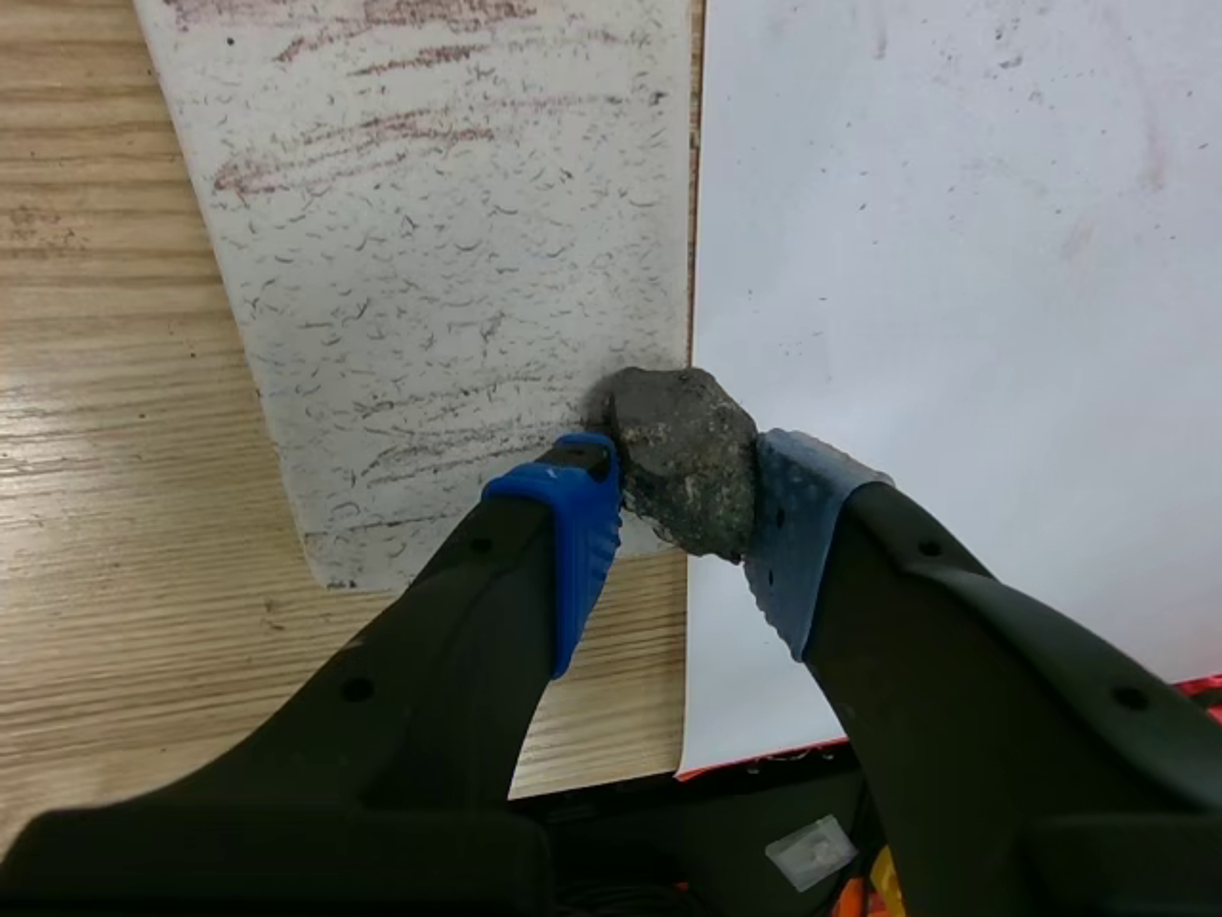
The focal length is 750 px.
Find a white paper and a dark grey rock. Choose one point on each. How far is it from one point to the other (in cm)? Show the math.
White paper: at (961, 237), depth: about 12.1 cm
Dark grey rock: at (684, 438), depth: about 12.0 cm
Gap across the image: about 5.6 cm
Depth gap = 12.1 - 12.0 = 0.1 cm
Straight-line distance = sqrt(gap across the image^2 + depth gap^2) = sqrt(5.6^2 + 0.1^2) = 5.6 cm
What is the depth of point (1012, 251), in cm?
12.4
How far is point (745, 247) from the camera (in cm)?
11.4
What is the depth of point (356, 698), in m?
0.077
